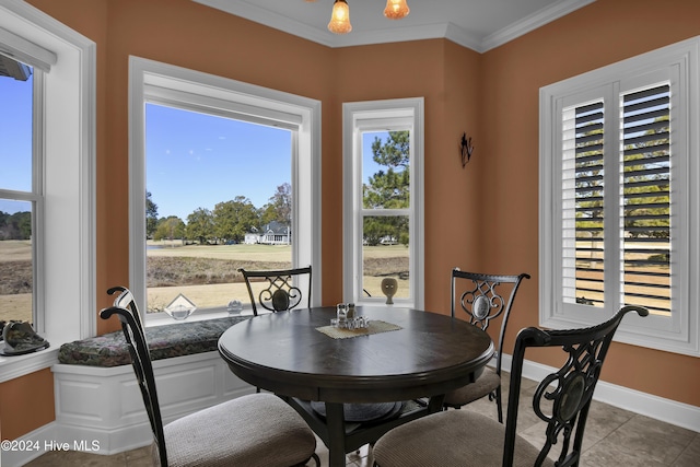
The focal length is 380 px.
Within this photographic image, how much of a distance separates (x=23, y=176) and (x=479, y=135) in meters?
3.54

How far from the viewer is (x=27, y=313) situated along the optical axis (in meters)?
2.29

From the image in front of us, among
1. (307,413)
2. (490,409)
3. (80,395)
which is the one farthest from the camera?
(490,409)

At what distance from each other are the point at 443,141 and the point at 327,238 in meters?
1.34

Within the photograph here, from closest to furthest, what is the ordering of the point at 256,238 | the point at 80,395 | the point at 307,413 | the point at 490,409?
1. the point at 307,413
2. the point at 80,395
3. the point at 490,409
4. the point at 256,238

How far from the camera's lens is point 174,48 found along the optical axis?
8.96ft

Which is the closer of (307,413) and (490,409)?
(307,413)

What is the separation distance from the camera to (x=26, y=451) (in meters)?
2.06

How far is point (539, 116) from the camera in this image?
3201 mm

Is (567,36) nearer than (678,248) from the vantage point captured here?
No

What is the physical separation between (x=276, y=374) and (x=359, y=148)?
103 inches

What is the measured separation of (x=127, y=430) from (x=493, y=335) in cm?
303

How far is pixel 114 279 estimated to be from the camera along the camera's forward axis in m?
2.51

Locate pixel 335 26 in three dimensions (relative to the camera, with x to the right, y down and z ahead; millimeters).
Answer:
(-70, -978, 1804)

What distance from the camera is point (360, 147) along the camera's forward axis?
3592 millimetres

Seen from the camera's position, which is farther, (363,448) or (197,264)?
(197,264)

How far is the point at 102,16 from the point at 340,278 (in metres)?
2.56

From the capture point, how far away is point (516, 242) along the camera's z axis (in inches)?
133

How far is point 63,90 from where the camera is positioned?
2363 mm

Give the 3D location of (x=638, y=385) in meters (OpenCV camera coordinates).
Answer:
(2.01, 1.06, 2.66)

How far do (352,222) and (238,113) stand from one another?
1343 mm

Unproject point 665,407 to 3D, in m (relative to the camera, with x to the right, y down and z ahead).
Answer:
(2.08, 1.15, 2.52)

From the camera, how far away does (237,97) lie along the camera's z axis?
3104 mm
